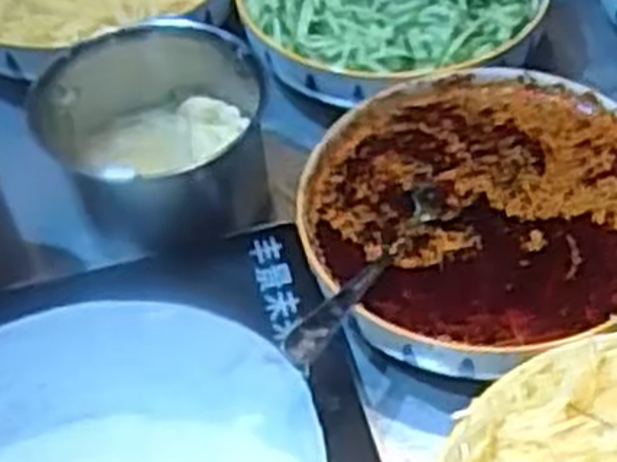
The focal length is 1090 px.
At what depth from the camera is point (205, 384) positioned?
62.5 centimetres

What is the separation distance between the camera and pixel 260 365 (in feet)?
2.065

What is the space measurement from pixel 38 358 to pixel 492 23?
1.202 ft

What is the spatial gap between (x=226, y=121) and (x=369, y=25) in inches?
4.89

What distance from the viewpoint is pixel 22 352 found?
0.649 meters

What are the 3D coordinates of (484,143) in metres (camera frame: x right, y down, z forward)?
(0.114, -0.057, 0.697)

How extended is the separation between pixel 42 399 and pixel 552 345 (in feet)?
0.920

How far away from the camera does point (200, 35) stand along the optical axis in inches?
29.23

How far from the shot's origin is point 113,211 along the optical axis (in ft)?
2.331

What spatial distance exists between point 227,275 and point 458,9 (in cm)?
24.7

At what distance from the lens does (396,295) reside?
62.1 cm

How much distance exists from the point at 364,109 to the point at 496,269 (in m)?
0.151

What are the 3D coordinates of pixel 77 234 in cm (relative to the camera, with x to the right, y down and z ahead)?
(-14.4, 0.2, 73.2)

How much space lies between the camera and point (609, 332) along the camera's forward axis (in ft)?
1.861

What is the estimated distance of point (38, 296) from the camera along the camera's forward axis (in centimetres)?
68.0

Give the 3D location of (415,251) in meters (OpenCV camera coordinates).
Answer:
(0.063, 0.012, 0.638)

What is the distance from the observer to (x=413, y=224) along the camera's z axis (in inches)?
25.71

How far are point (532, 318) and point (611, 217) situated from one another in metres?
0.089
